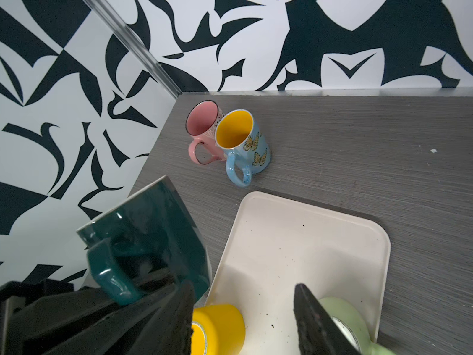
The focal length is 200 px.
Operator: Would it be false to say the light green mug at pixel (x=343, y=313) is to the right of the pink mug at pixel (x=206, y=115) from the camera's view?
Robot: no
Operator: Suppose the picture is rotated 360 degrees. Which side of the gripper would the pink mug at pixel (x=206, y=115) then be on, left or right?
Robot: left
